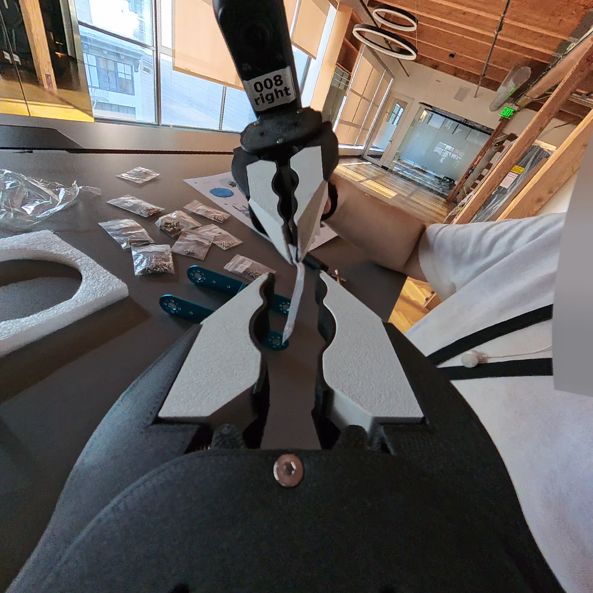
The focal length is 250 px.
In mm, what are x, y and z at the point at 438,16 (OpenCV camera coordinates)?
(2637, -5185, 4613)

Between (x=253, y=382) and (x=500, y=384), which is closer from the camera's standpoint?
(x=253, y=382)

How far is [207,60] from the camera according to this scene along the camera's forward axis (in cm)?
341.2

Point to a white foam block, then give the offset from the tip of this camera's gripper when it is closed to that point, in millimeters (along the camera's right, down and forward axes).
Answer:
(96, 282), offset (-183, 1, 75)

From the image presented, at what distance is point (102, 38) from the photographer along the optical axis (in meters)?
2.648

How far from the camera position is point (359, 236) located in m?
0.399

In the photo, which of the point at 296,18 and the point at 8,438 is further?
the point at 296,18

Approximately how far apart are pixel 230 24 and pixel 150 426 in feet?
0.767

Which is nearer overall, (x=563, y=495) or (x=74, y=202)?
(x=563, y=495)

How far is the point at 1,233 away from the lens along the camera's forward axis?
0.251 meters

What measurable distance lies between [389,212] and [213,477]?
41.4 cm

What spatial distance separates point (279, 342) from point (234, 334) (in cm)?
15.8

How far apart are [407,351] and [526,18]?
6527 millimetres

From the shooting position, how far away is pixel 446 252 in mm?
372

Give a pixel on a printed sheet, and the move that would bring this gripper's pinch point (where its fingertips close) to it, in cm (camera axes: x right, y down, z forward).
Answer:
[221, 189], offset (-15.1, -20.2, 35.0)

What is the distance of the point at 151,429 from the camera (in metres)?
0.061

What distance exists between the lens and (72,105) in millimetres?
2326

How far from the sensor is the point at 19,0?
7.389ft

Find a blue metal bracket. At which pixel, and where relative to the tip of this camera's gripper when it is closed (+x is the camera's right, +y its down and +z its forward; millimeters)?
[182,308], offset (-106, 25, 81)

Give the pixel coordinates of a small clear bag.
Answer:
(293, 304)

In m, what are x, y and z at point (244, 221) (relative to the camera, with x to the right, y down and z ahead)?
(-0.091, -0.131, 0.435)
